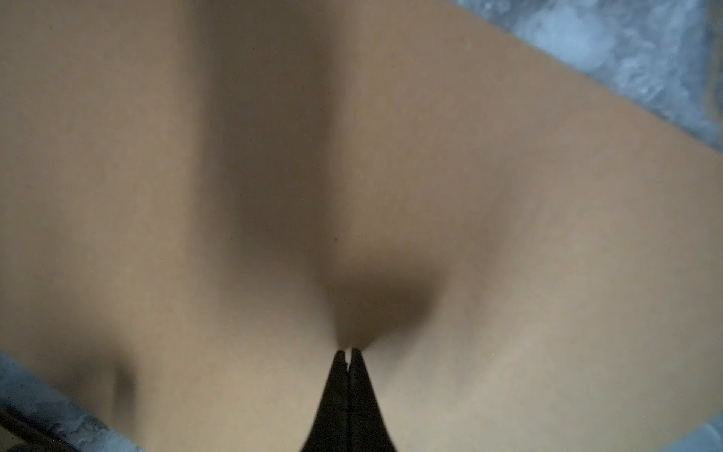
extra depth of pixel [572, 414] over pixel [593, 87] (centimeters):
2.5
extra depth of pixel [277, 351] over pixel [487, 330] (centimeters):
2.4
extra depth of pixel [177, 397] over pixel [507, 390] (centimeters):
4.3
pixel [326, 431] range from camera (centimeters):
6.1
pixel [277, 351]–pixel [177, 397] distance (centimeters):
7.3
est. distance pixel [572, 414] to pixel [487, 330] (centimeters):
4.1
